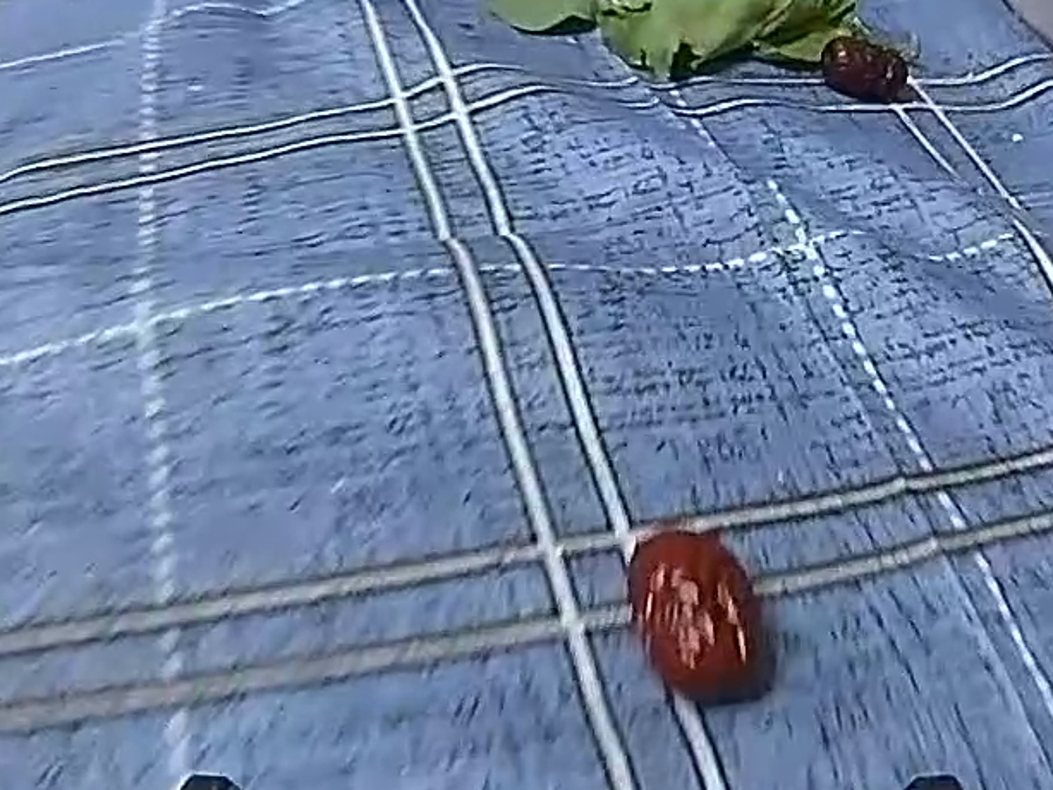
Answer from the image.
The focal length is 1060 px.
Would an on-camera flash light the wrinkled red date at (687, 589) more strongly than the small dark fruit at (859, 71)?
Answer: yes
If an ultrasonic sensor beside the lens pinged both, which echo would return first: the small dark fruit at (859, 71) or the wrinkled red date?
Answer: the wrinkled red date
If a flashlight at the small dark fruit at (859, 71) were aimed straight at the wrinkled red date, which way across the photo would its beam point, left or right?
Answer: left
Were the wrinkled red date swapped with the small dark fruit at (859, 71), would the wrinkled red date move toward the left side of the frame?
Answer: no
